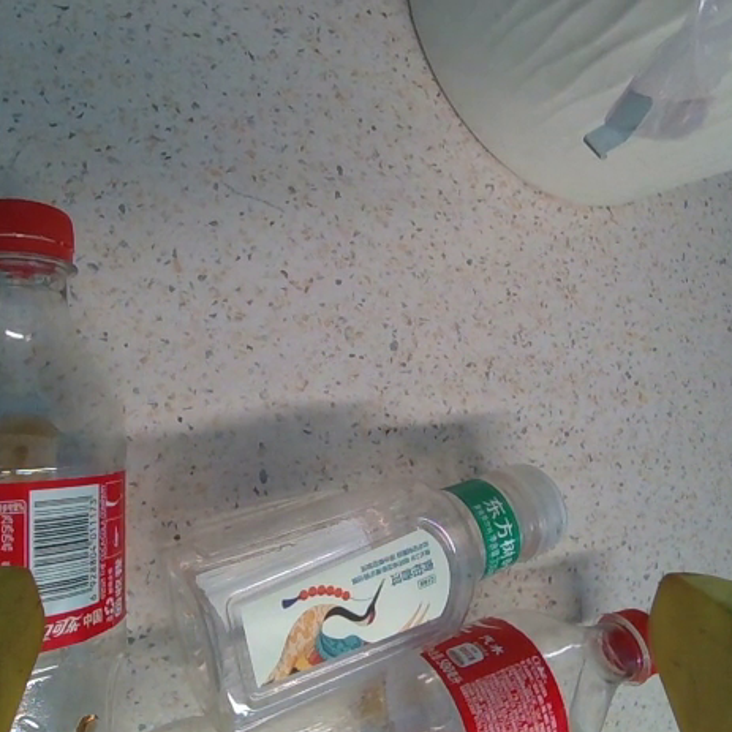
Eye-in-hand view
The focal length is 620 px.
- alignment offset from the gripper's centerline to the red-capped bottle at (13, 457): left by 90 mm, then down by 22 mm
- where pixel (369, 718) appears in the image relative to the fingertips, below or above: below
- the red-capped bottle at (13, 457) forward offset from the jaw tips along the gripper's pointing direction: 69 mm
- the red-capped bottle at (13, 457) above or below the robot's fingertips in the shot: above
